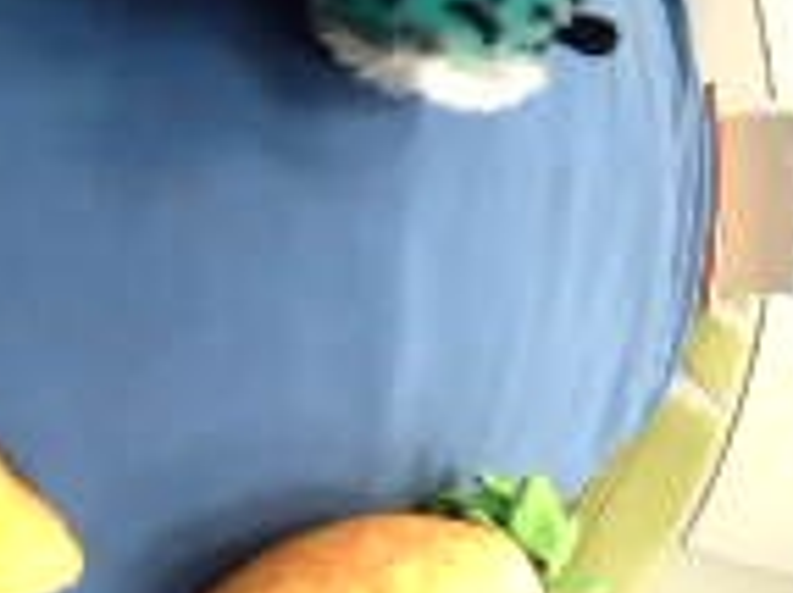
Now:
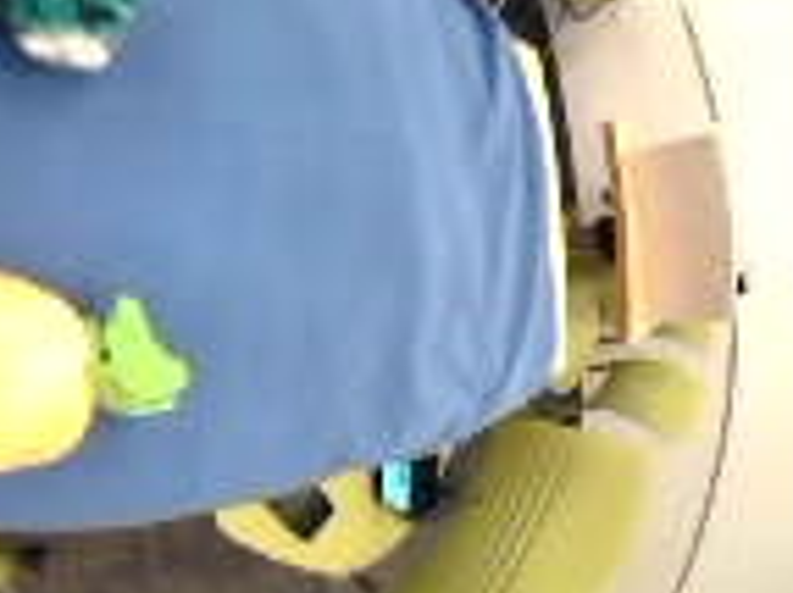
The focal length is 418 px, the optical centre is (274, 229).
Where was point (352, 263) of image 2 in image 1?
[619, 308]
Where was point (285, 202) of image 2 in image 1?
[594, 254]
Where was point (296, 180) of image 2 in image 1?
[602, 223]
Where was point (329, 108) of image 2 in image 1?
[619, 120]
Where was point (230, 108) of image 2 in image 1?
[565, 133]
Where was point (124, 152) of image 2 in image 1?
[488, 227]
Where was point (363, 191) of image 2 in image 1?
[632, 221]
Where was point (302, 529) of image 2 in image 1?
hidden
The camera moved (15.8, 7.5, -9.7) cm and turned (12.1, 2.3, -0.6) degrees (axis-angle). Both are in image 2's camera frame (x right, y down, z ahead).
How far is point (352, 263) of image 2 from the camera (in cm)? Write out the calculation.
Same point in image 1: (619, 308)
Lens distortion: too large to triangulate
Depth: about 31.0 cm
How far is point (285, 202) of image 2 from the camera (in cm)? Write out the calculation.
Same point in image 1: (594, 254)
Lens distortion: too large to triangulate
Depth: about 28.7 cm
